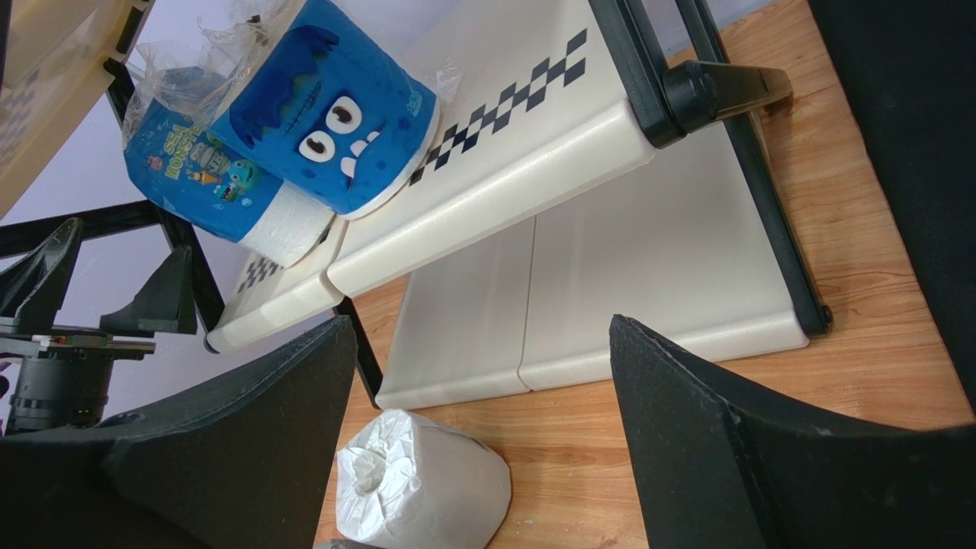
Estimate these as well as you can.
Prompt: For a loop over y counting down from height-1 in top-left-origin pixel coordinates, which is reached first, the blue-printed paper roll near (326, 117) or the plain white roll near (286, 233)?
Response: The plain white roll.

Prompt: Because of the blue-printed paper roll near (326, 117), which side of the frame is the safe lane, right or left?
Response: Right.

